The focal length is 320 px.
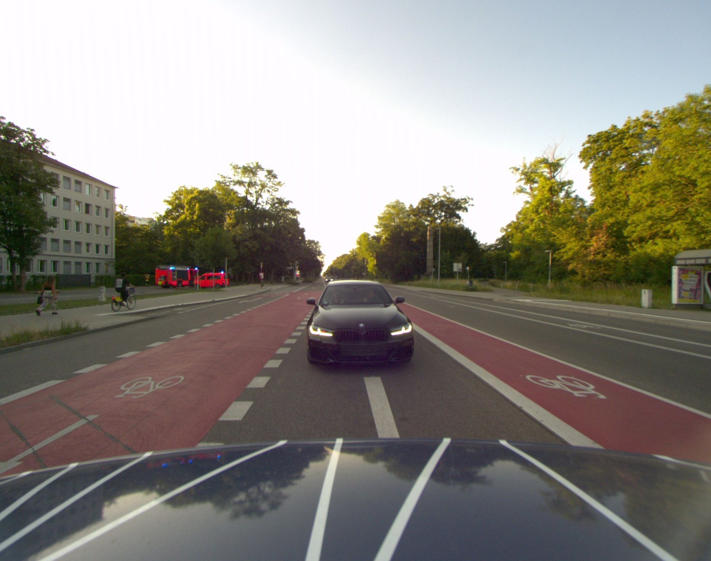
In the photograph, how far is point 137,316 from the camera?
46.9 ft

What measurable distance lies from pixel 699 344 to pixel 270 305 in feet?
56.2

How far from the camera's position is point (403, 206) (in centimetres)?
7969

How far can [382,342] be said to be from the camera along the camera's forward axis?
5096 millimetres

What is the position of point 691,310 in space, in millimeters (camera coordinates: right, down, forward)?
(16757, 1517, 16801)

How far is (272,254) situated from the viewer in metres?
56.8

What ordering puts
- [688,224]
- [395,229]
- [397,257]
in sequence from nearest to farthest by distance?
[688,224] → [397,257] → [395,229]

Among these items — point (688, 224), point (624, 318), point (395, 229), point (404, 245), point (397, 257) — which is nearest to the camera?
point (624, 318)

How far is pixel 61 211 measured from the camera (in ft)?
148

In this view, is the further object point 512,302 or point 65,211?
point 65,211

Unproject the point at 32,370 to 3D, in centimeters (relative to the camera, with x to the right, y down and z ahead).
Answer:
(-629, 174, 586)

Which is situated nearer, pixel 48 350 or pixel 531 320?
pixel 48 350

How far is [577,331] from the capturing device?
10.4 meters

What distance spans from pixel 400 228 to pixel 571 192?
32104mm

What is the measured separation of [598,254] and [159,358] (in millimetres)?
38867

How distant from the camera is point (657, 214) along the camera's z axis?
2657 centimetres

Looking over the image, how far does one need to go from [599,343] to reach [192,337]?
11064 millimetres

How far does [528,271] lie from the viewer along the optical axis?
50748 millimetres

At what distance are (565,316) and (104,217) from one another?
66.2 metres

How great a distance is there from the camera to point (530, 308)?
1829 cm

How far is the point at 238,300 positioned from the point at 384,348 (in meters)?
20.4

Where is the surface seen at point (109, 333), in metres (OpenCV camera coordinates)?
(-8.04, 1.73, 9.96)

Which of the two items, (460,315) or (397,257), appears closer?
(460,315)
